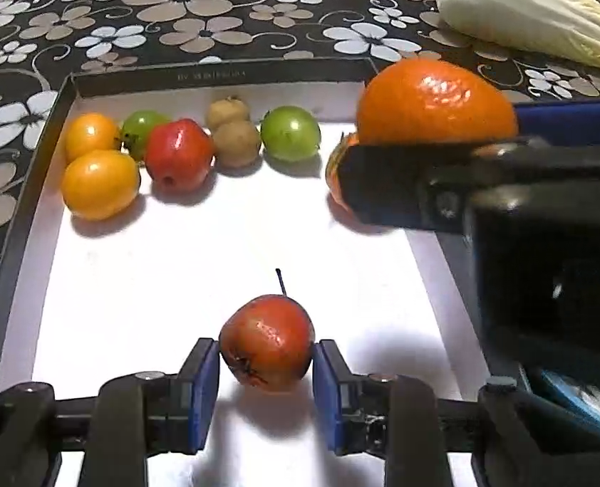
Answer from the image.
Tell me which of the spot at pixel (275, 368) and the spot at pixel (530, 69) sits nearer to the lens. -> the spot at pixel (275, 368)
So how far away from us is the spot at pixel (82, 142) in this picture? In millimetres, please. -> around 251 mm
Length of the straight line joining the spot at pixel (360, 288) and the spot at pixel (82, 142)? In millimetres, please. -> around 155 mm
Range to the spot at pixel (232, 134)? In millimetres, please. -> around 268 mm
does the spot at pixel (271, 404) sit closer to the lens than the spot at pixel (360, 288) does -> yes
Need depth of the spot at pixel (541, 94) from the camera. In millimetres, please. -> around 379 mm
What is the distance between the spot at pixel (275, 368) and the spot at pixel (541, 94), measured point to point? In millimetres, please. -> around 339 mm
